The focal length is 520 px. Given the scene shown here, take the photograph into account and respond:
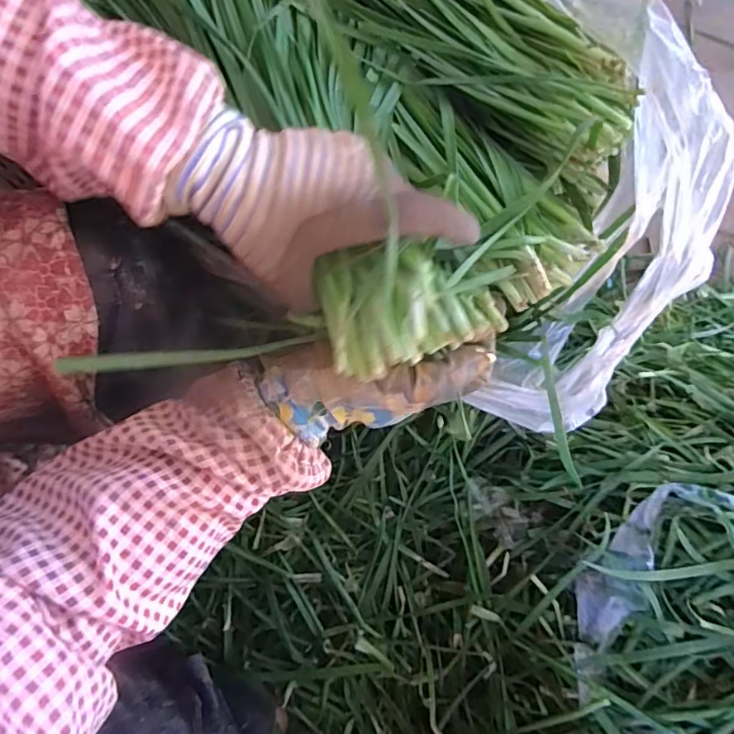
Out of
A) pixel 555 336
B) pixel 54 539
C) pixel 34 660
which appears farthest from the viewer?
pixel 555 336

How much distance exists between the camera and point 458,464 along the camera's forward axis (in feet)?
2.133

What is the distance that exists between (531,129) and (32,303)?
0.371 meters

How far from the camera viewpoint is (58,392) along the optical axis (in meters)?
0.347

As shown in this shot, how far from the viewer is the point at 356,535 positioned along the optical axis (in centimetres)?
65.5

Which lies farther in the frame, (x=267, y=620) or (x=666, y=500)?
(x=267, y=620)

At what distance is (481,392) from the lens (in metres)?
0.417

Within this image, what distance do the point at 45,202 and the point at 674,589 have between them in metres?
0.586

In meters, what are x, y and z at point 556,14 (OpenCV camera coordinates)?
(0.140, -0.262, 0.374)

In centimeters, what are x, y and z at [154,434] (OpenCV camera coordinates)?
(-12.6, 3.8, 30.5)

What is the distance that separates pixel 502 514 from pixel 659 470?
17.1 centimetres

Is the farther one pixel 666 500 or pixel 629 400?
pixel 629 400

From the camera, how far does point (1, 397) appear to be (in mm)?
349

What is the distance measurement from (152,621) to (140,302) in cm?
19.6

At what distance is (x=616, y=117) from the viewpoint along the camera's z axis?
36.6cm

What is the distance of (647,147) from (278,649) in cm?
64.1

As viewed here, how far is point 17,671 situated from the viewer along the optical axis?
0.781 feet

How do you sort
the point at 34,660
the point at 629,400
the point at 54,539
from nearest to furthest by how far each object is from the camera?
the point at 34,660 → the point at 54,539 → the point at 629,400

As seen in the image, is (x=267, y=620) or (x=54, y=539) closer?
(x=54, y=539)

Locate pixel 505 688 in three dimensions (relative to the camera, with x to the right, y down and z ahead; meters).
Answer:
(0.136, 0.317, 0.543)

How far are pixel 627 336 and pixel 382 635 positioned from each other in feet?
1.451

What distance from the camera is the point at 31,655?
0.245 meters

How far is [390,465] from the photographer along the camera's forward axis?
2.243ft
